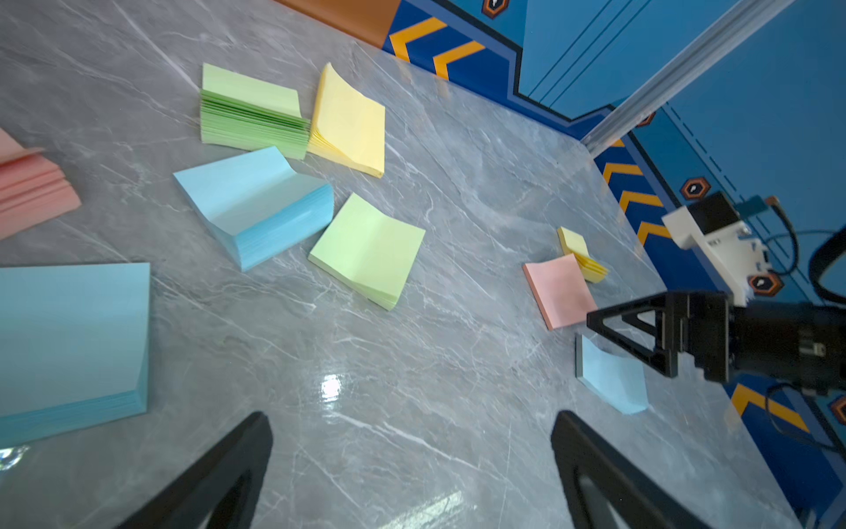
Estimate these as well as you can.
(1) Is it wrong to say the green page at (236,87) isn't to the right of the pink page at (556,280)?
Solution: No.
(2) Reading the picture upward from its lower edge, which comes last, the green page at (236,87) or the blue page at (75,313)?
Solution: The green page.
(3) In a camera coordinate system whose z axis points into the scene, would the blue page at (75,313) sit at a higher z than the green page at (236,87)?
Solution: No.
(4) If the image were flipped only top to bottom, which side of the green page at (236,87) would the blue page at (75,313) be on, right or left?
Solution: Left.
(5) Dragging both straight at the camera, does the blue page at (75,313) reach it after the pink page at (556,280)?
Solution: No.
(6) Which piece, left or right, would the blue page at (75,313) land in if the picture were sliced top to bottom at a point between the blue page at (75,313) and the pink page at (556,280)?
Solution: Left.
